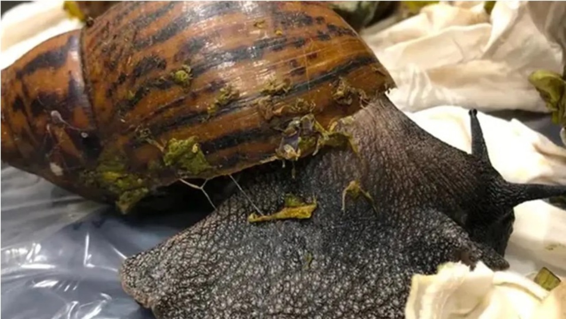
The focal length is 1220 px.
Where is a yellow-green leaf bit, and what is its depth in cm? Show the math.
Location: (287, 212)
Opposite edges: (248, 220), (316, 207)
Apparent size = √((316 - 248)² + (220 - 207)²) = 69 px
Real size ≈ 2.1 cm
Depth = focal length · real size / apparent size = 1220 · 2.1 / 69 = 37.1 cm
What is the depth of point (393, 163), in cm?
36.8
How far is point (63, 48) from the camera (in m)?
0.389
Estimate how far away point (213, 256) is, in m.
0.366
